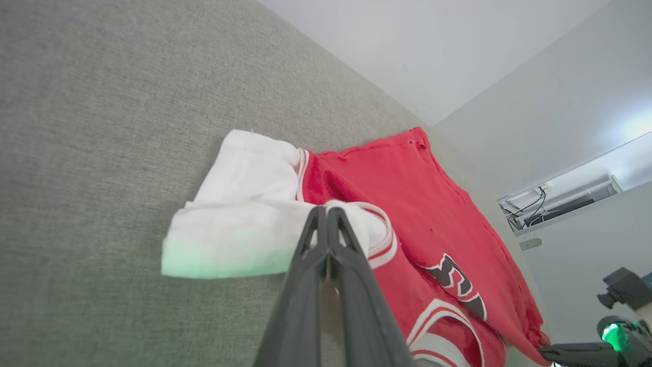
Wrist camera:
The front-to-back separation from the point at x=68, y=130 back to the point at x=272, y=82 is 4.4in.
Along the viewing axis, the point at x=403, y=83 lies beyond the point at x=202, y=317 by 21.7in.
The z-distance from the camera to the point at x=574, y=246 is 40.6in.
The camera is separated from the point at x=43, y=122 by 4.6in.
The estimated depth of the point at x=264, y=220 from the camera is 4.3in.
